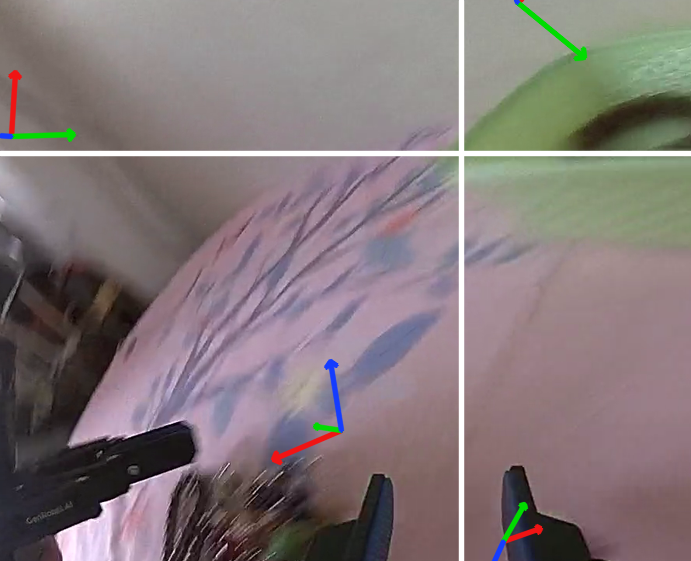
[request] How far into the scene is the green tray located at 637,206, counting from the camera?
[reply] around 6.0in
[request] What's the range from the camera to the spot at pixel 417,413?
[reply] around 7.3in
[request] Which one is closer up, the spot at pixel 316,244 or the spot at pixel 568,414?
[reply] the spot at pixel 568,414
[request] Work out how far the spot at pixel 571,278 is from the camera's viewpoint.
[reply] around 7.2in
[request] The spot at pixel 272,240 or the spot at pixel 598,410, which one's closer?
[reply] the spot at pixel 598,410
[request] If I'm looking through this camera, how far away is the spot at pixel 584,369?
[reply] around 5.8in
